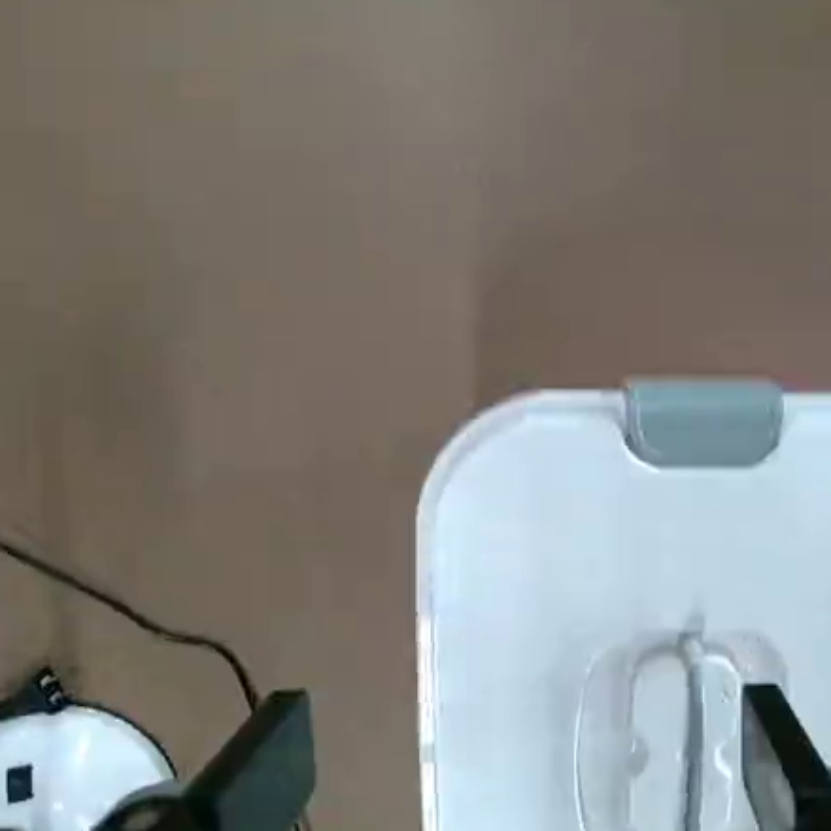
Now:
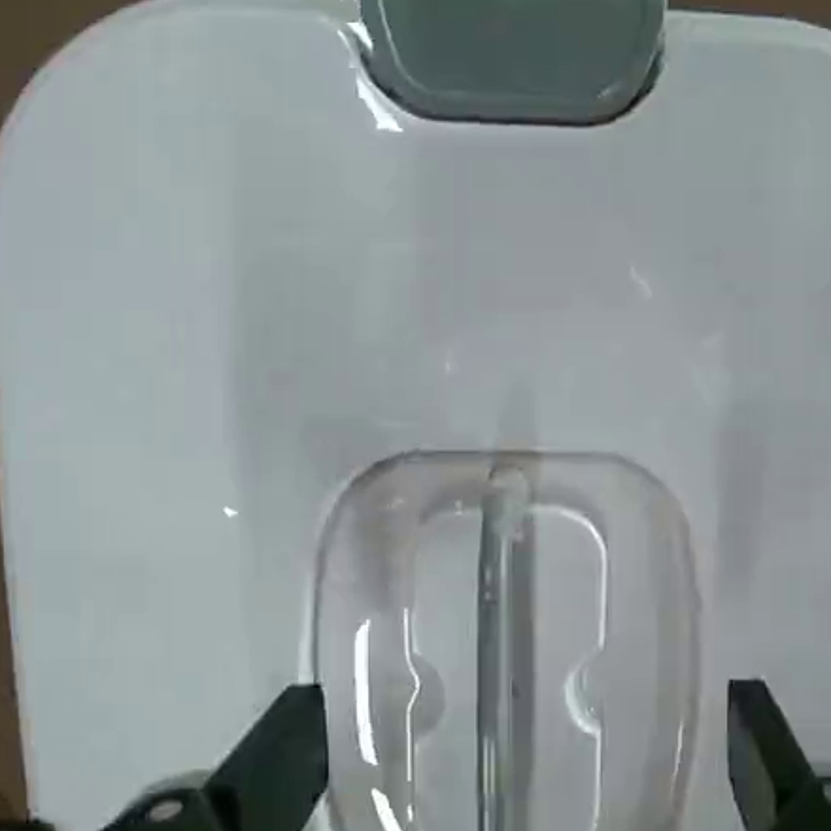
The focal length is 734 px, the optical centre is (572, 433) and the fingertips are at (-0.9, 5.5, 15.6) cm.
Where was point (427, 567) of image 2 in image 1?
[640, 688]
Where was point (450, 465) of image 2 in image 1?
[656, 637]
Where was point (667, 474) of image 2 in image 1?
[775, 638]
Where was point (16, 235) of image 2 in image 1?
[445, 534]
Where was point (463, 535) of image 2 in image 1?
[664, 669]
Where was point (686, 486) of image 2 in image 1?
[786, 643]
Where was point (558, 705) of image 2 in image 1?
[711, 760]
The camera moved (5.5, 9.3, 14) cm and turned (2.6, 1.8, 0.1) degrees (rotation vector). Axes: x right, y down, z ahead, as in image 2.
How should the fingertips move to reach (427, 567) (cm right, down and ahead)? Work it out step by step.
In image 1: (640, 688)
Lens distortion: small
Without the rotation = (640, 688) rotated by (-2.6, -1.8, -0.1) degrees = (618, 725)
Disparity in x = 618 − 427 = 191 px
Pixels from centre = 618 − 572 = 46 px
Depth = (focal length × move right − pixels from centre × move ahead) / disparity = (734 × 5.5 − 46 × 14) / 191 = (4037 − 644) / 191 = 3393 / 191 = 17.8 cm
Right of the camera = (x − centre x) × depth / focal length = (427 − 572) × 17.8 / 734 = -3.5 cm
Down from the camera = (y − centre y) × depth / focal length = (567 − 433) × 17.8 / 734 = 3.2 cm
From the fingertips = (right, down, depth) − fingertips = (-3.5, 3.2, 17.8) − (-0.9, 5.5, 15.6) = (-2.6, -2.3, 2.2) cm
Between the fingers? no
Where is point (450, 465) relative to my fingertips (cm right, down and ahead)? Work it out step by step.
In image 1: (656, 637)
Lens distortion: small
Without the rotation = (656, 637) rotated by (-2.6, -1.8, -0.1) degrees = (634, 673)
Disparity in y = 673 − 465 = 208 px
Pixels from centre = 673 − 433 = 240 px
Depth = (focal length × move down − pixels from centre × move ahead) / disparity = (734 × 9.3 − 240 × 14) / 208 = (6826.2 − 3360) / 208 = 3466.2 / 208 = 16.7 cm
Right of the camera = (x − centre x) × depth / focal length = (450 − 572) × 16.7 / 734 = -2.8 cm
Down from the camera = (y − centre y) × depth / focal length = (465 − 433) × 16.7 / 734 = 0.7 cm
From the fingertips = (right, down, depth) − fingertips = (-2.8, 0.7, 16.7) − (-0.9, 5.5, 15.6) = (-1.9, -4.8, 1.1) cm
Between the fingers? no
